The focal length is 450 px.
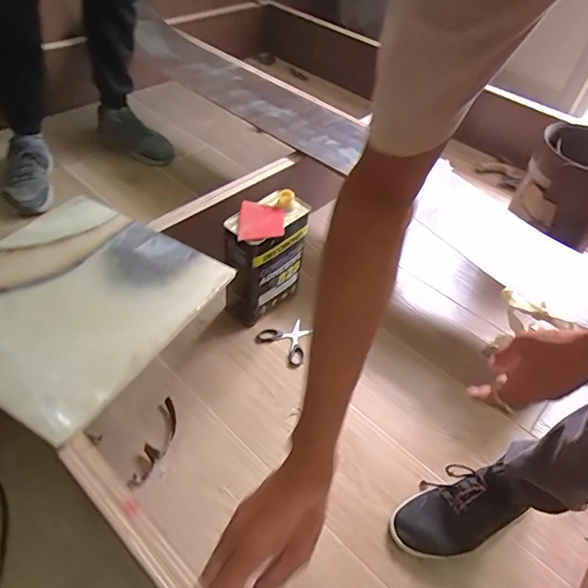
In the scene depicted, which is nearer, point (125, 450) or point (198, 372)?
point (125, 450)

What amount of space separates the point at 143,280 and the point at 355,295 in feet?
1.562

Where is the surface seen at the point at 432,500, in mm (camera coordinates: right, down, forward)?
(224, 333, 736)

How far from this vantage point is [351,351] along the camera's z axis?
41.1 centimetres

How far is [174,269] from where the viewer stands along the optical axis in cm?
79.2

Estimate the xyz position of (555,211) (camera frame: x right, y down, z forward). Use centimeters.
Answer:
(62.9, -19.9, 108.8)

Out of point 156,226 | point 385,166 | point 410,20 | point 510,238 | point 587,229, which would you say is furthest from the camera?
point 510,238

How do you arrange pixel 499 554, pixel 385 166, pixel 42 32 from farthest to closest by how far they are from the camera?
pixel 42 32
pixel 499 554
pixel 385 166

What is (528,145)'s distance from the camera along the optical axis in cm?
156.5

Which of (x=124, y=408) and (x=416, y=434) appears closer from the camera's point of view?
(x=124, y=408)

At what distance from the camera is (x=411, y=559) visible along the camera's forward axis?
72.5 centimetres

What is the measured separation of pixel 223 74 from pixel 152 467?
1.157m

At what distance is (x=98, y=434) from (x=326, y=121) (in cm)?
88.0

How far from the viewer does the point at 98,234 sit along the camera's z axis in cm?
82.1

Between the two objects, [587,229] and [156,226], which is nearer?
[156,226]

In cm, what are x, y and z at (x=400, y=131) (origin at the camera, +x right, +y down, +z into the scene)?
(7.8, -11.9, 33.1)

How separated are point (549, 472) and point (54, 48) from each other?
4.331 feet

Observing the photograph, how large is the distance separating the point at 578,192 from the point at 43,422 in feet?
3.826

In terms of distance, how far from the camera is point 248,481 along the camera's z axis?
77.0 cm

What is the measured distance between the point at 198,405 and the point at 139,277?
0.868 feet

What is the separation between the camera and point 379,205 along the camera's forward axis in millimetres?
396

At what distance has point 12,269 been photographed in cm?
72.8

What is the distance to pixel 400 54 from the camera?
0.306 meters
